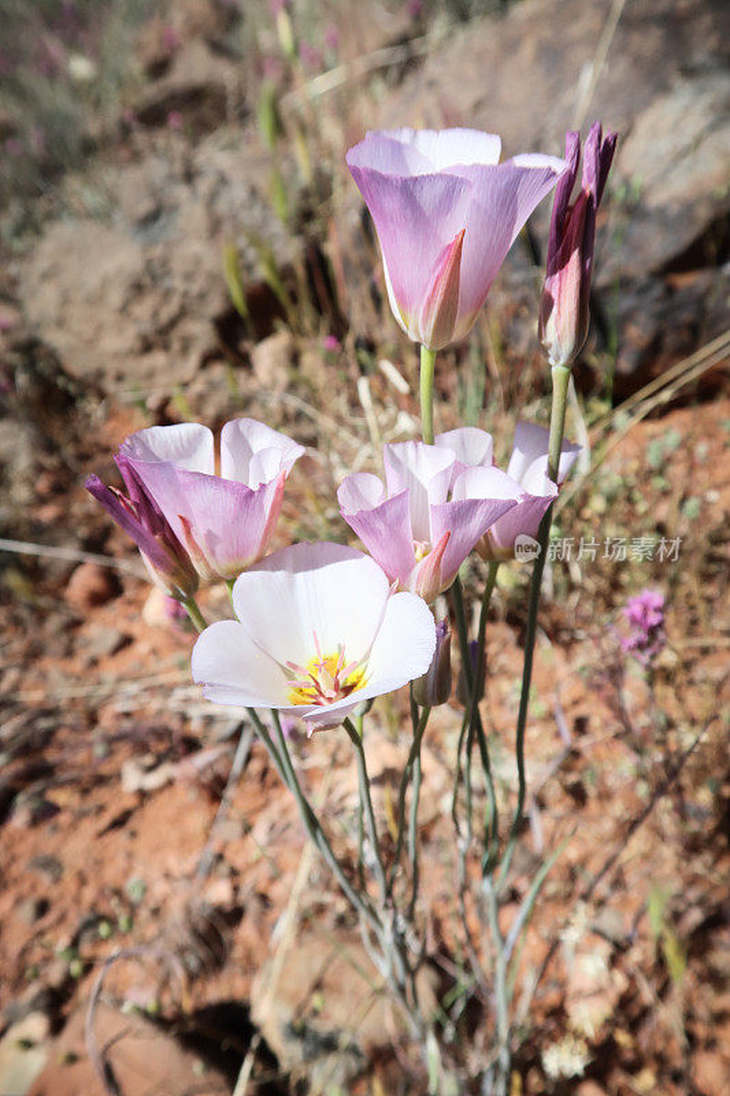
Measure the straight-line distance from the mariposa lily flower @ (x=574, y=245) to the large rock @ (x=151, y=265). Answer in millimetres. Just about 505 millimetres.
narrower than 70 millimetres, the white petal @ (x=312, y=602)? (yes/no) Yes
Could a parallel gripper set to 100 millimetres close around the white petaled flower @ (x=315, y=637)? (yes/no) Yes
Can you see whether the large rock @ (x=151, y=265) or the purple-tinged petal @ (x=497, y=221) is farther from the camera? The large rock is further.
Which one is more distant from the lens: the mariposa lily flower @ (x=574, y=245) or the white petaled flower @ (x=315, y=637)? Looks like the white petaled flower.
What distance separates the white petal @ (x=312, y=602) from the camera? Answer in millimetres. It's roughly 185 millimetres from the lens.
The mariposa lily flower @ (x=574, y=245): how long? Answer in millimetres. That's around 47 millimetres.
